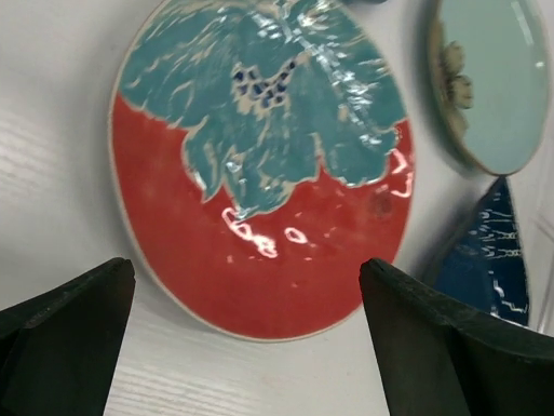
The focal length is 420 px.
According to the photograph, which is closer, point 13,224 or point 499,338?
point 499,338

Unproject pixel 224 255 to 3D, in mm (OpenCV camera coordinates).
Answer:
(-29, 26, 233)

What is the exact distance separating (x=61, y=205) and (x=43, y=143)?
3.0 cm

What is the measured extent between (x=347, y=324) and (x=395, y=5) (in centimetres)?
25.1

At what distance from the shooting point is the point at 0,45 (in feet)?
0.607

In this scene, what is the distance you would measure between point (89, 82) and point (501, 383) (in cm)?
21.0

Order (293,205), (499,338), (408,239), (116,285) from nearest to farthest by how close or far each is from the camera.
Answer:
(499,338)
(116,285)
(293,205)
(408,239)

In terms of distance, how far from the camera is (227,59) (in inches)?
9.36

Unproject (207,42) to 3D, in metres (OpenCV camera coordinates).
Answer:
(-0.037, -0.088, 0.228)

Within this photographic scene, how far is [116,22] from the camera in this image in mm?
215

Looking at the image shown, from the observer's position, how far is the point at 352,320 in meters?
0.305

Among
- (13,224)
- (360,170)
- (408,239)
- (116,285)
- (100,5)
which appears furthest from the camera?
(408,239)

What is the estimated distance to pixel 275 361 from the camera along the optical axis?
0.265m

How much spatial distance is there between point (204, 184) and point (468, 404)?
178 millimetres

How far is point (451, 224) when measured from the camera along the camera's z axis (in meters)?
0.378

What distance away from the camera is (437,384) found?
8.9 centimetres

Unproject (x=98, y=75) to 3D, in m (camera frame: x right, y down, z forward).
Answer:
(-0.089, -0.066, 0.209)

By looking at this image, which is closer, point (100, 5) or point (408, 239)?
point (100, 5)

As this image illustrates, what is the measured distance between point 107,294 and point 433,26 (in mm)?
325

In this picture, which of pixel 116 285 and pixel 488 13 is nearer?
pixel 116 285

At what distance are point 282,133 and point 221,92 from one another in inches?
1.81

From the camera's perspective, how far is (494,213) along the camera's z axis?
1.230 feet

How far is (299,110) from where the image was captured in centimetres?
26.9
